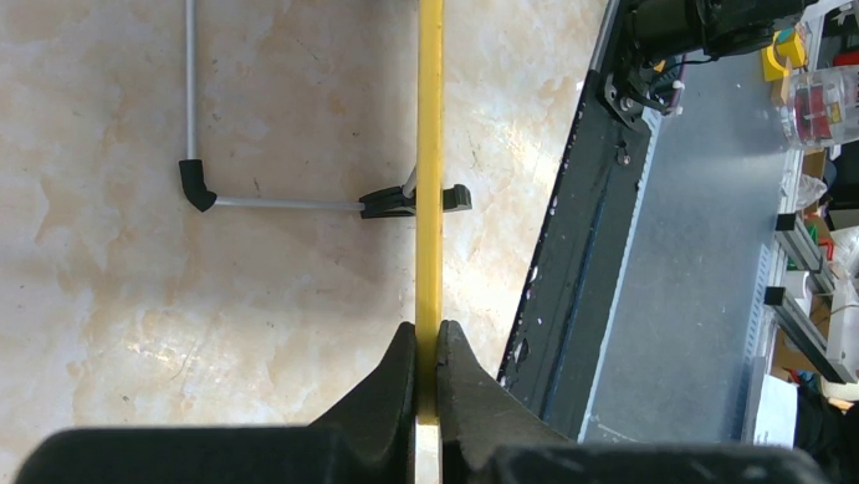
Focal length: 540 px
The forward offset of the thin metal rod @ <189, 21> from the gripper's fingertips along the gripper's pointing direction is 7.1 in.
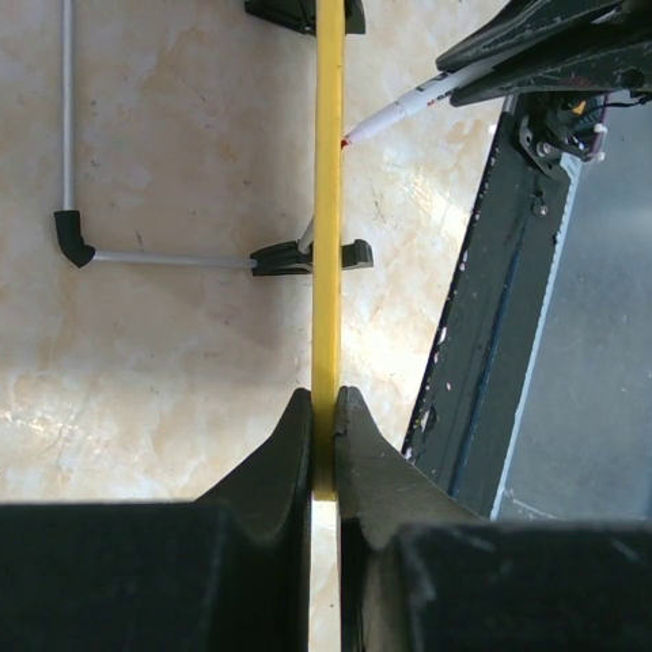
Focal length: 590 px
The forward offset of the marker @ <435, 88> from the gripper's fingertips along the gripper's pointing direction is 6.4 in.
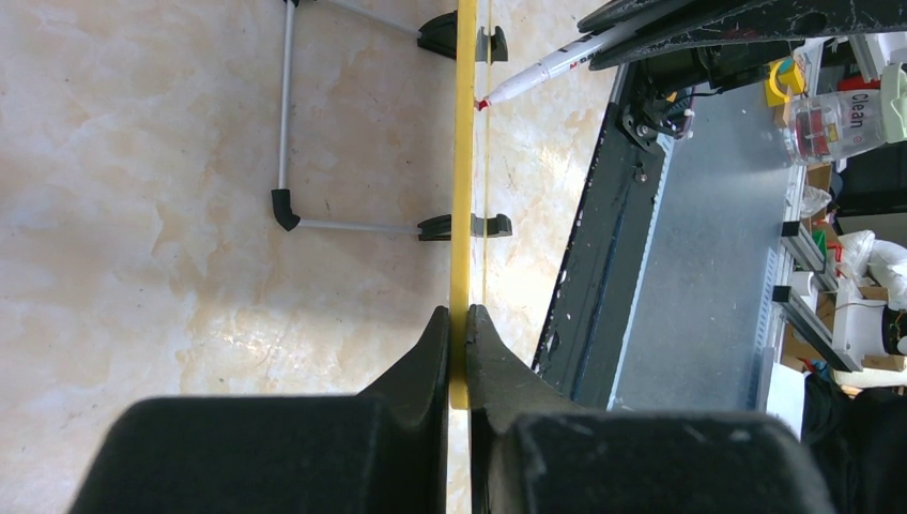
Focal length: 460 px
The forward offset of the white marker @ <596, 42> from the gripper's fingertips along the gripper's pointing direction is 4.4 in.
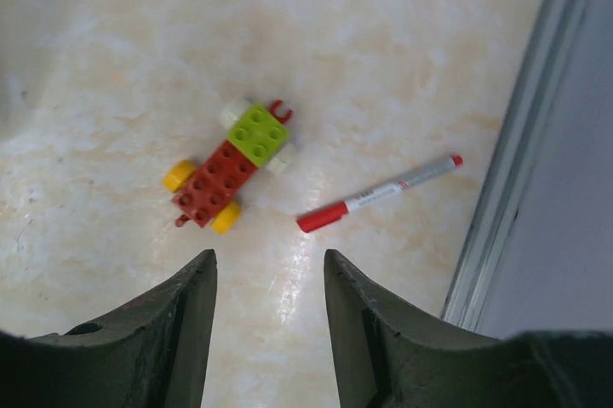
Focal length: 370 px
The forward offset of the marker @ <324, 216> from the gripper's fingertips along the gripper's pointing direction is 4.1 in.
